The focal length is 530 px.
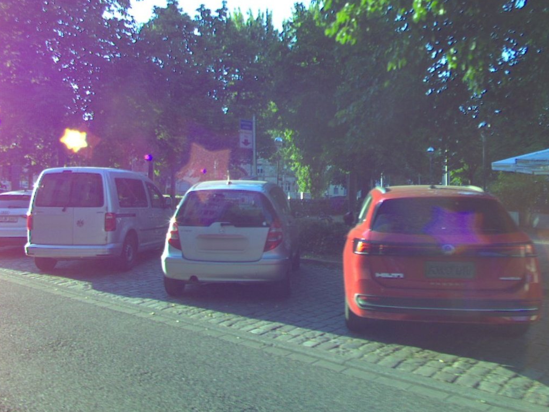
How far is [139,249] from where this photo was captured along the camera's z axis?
9.95 m

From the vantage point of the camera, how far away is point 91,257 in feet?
28.8

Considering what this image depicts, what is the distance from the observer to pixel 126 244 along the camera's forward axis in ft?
30.6

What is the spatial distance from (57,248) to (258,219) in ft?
12.9

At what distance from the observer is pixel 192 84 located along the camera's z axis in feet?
73.5

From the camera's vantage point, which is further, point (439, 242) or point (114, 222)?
point (114, 222)

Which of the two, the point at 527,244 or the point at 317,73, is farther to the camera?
the point at 317,73

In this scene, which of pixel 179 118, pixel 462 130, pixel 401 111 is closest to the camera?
pixel 401 111

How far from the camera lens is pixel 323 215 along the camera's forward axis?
13.3 metres

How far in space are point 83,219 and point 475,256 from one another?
6.47 m

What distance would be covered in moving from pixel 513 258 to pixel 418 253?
2.55 ft

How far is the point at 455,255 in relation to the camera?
14.9ft

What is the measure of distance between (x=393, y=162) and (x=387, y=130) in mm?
8155

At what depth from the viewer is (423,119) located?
33.6 ft

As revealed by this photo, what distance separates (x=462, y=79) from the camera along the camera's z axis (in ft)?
27.6

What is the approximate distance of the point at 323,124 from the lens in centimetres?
1837

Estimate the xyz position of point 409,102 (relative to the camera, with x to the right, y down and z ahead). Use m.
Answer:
(2.48, -1.86, 9.83)

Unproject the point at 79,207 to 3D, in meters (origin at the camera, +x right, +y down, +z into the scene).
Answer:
(-3.25, 0.02, 8.81)

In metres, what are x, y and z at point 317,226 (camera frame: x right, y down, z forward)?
(0.88, 0.40, 10.91)

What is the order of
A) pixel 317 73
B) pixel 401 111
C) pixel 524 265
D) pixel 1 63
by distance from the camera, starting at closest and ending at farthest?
pixel 524 265, pixel 401 111, pixel 1 63, pixel 317 73

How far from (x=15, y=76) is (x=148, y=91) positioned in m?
4.71

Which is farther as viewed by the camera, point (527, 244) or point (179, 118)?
point (179, 118)

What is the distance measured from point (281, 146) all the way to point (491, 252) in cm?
2087
